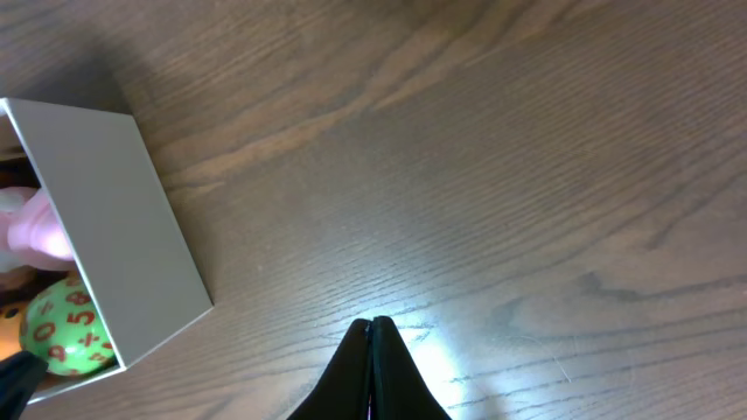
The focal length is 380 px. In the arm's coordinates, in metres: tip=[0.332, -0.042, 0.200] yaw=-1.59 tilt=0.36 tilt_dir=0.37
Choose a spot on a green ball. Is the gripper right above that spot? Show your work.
Green ball: at (64, 327)
Where the gripper would land: (409, 227)
Gap right in the image ≈ -0.217 m
Gap up in the image ≈ -0.058 m
Image right, in the arm's axes = (cos(yaw), sin(yaw)) = (cos(-1.59), sin(-1.59)) = (-0.019, -1.000)
Image up, in the arm's axes = (-sin(yaw), cos(yaw)) = (1.000, -0.019)
Move = gap right · image right + gap up · image up = -0.217 · (-0.019, -1.000) + (-0.058) · (1.000, -0.019) = (-0.054, 0.218) m
Goal = tip + move = (0.332, -0.042) + (-0.054, 0.218) = (0.278, 0.176) m
Distance to move = √((-0.054)² + 0.218²) = 0.225 m
Lined up (within 0.02 m)? 0.225 ≥ 0.02, so no
